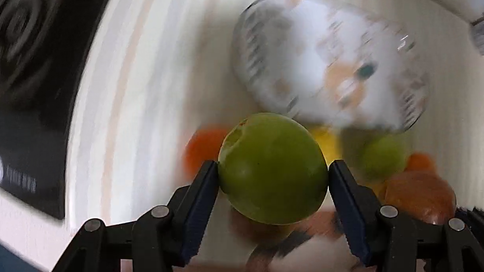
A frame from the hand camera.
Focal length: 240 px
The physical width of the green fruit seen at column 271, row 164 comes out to 5.1 cm.
